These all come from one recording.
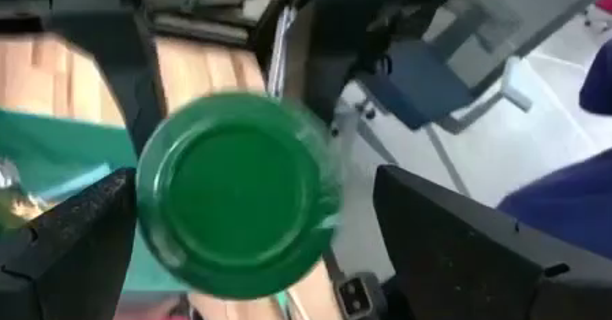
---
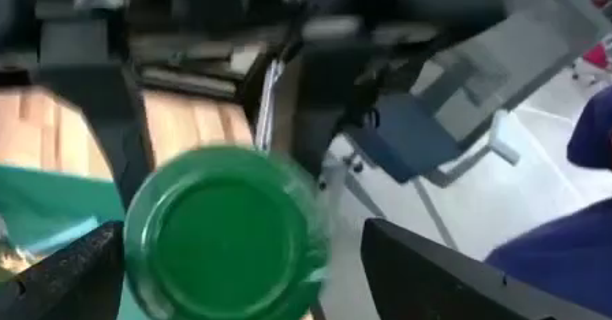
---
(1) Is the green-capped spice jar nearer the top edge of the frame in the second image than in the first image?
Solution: No.
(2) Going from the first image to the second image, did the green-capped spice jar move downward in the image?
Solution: Yes.
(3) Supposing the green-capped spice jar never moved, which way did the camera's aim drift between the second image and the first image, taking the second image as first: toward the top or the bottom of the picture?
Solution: The bottom.
